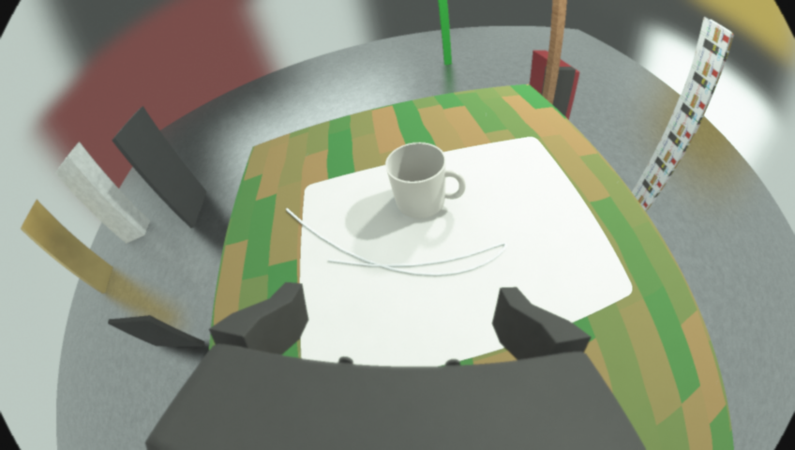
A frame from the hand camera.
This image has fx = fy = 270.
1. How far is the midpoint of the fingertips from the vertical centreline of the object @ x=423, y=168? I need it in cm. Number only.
22.2
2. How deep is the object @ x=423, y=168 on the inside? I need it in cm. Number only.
7.0
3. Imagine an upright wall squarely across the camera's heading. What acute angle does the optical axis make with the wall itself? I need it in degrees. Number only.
37
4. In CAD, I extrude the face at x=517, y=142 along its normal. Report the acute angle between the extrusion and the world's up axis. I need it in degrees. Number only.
1
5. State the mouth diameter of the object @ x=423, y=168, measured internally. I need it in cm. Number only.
7.4
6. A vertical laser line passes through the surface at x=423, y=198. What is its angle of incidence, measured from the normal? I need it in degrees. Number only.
88
